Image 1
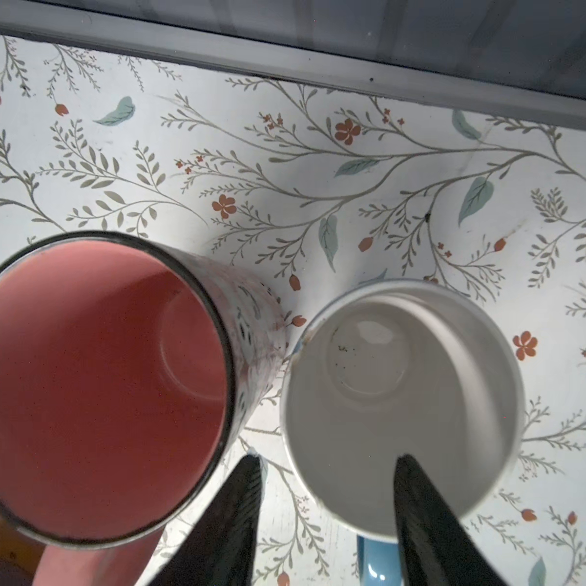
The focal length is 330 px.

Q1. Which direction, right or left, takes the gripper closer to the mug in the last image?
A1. right

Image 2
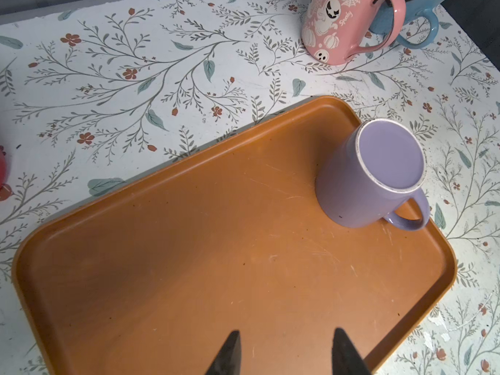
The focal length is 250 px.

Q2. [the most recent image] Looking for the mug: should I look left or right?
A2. right

